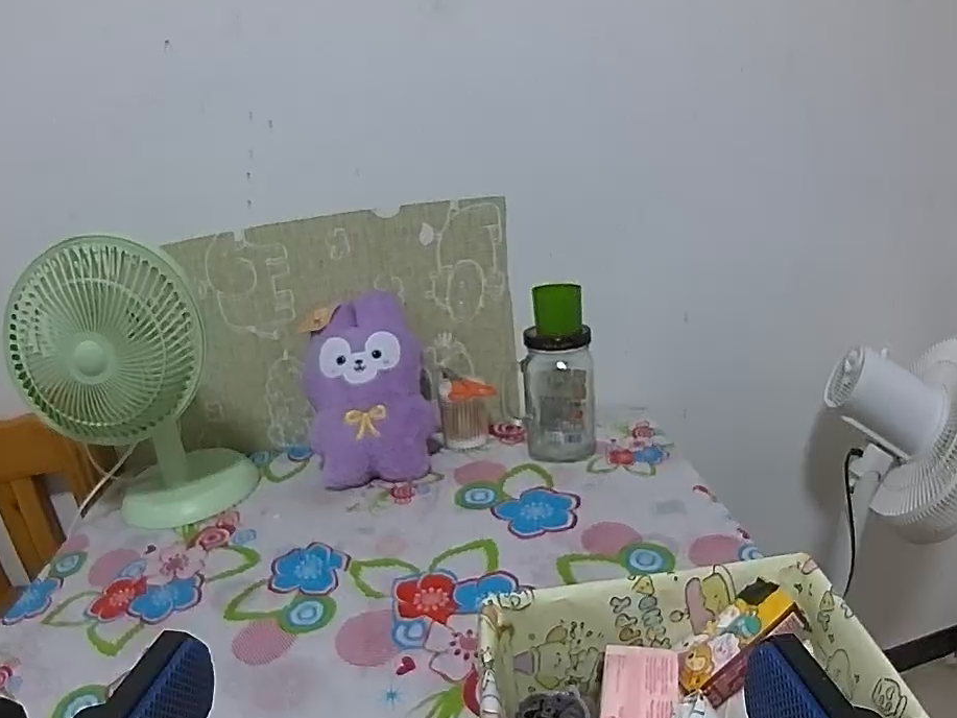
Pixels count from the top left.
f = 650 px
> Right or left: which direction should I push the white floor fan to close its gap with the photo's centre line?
Left
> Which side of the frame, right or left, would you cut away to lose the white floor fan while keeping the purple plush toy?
Right
